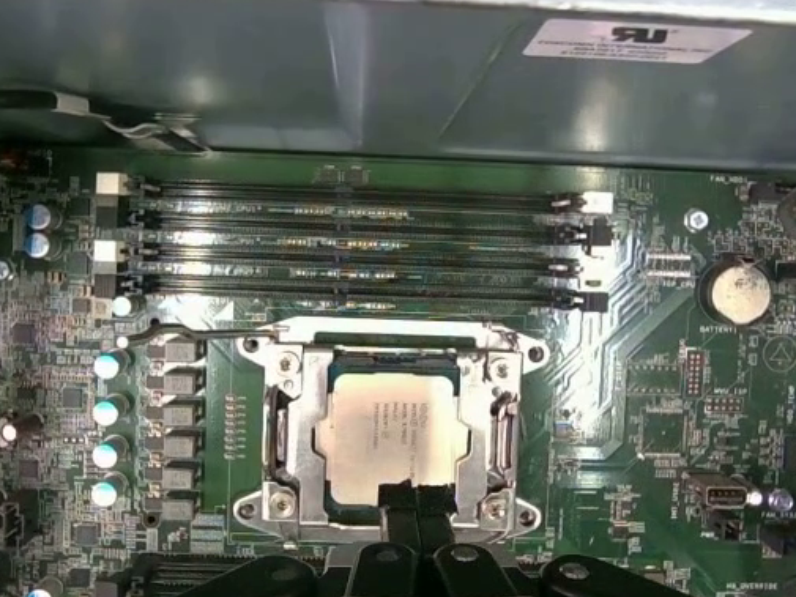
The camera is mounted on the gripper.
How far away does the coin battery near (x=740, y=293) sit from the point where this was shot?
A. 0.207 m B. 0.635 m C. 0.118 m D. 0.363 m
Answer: A
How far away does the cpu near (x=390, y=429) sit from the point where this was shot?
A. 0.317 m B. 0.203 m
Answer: B
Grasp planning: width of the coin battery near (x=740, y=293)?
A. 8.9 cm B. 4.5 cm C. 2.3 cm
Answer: C
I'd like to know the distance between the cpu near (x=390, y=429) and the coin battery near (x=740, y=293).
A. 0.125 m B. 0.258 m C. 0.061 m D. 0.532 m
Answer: A
